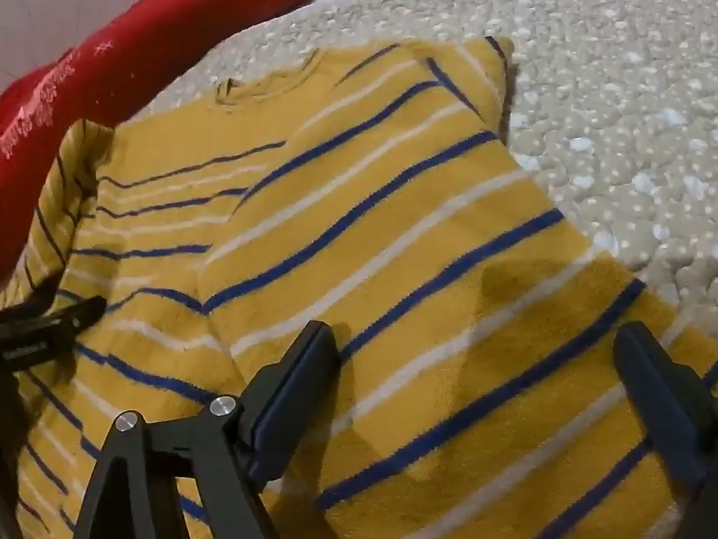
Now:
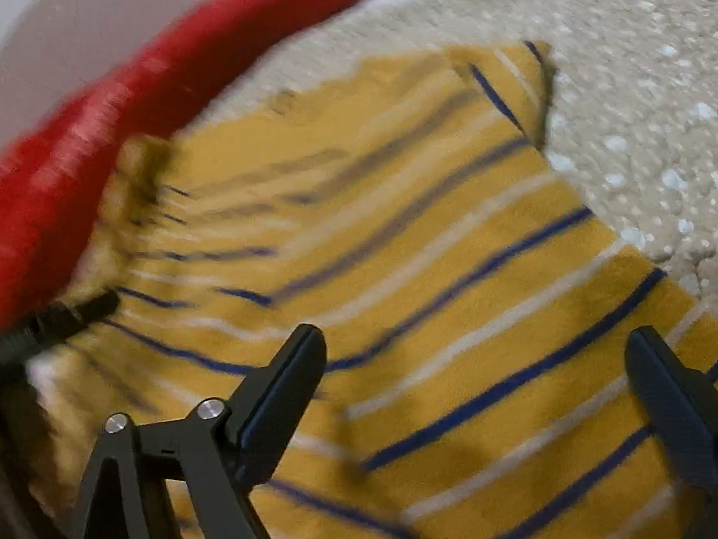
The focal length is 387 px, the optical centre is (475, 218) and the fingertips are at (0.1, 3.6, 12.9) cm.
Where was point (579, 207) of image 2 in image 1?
[550, 208]
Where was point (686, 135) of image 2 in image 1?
[656, 139]
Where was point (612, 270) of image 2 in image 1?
[588, 281]
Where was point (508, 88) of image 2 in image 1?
[470, 83]
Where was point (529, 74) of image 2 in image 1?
[491, 71]
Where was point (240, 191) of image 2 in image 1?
[177, 185]
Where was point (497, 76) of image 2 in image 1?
[458, 71]
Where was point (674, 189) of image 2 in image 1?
[646, 194]
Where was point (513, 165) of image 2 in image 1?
[479, 161]
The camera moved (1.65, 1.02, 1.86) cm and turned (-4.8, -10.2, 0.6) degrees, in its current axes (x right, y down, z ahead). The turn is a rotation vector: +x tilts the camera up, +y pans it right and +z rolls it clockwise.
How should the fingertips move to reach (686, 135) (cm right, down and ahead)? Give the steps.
Same point in image 1: (656, 139)
Lens distortion: too large to triangulate
Estimated depth ≈ 19.2 cm
Right of the camera ≈ 11.9 cm
Down from the camera ≈ -4.7 cm
From the fingertips = (right, down, depth) - fingertips = (11.9, -4.7, 19.2) - (0.1, 3.6, 12.9) = (11.8, -8.3, 6.3) cm
Is that point where the fingertips would close? no
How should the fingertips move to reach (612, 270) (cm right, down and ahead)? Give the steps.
Same point in image 1: (588, 281)
Lens distortion: too large to triangulate
Estimated depth ≈ 13.6 cm
Right of the camera ≈ 5.1 cm
Down from the camera ≈ 1.9 cm
From the fingertips = (right, down, depth) - fingertips = (5.1, 1.9, 13.6) - (0.1, 3.6, 12.9) = (5.0, -1.7, 0.7) cm
Is that point where the fingertips would close? maybe
